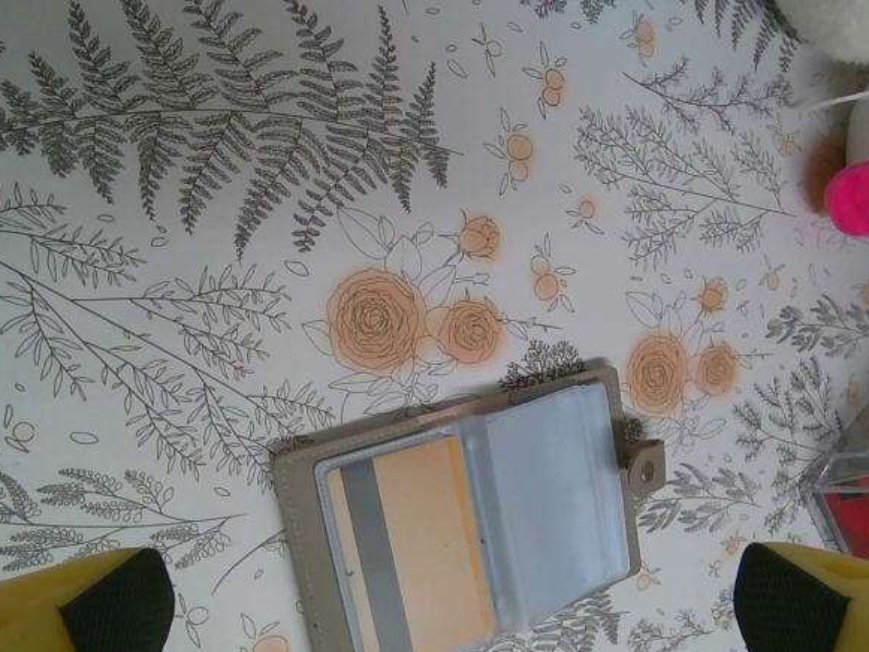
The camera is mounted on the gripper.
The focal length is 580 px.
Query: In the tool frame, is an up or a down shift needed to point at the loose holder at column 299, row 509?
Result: Down
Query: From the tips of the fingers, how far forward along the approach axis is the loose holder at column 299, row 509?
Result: 97 mm
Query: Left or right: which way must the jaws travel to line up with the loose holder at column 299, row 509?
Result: Left
